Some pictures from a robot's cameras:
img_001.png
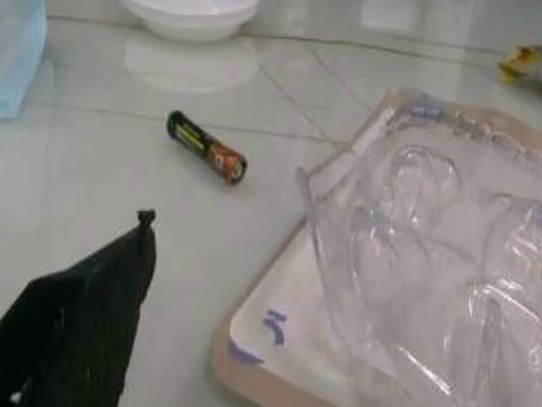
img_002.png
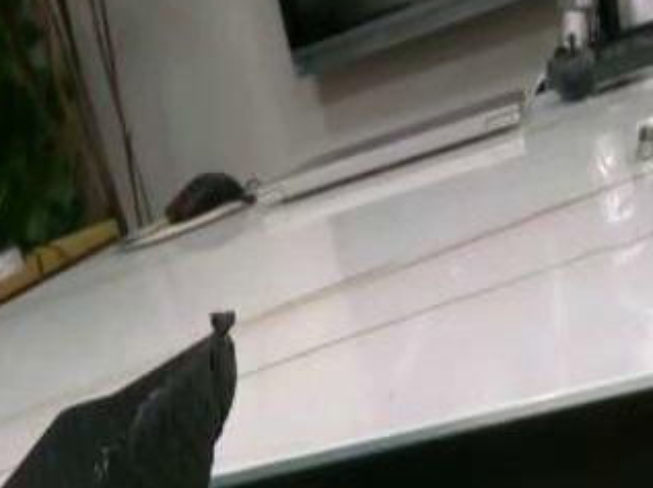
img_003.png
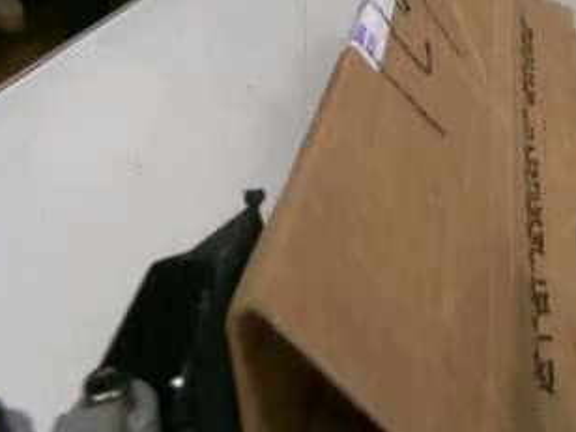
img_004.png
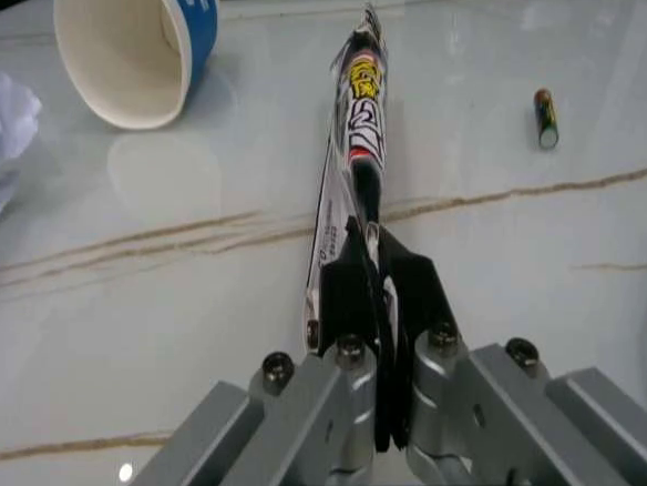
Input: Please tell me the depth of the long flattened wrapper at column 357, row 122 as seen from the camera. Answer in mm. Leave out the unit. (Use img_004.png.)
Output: 154
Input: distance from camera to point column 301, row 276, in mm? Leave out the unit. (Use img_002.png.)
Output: 431
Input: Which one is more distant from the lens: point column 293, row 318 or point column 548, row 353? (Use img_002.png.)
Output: point column 293, row 318
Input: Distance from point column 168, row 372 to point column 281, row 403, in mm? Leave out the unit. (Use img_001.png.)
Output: 32
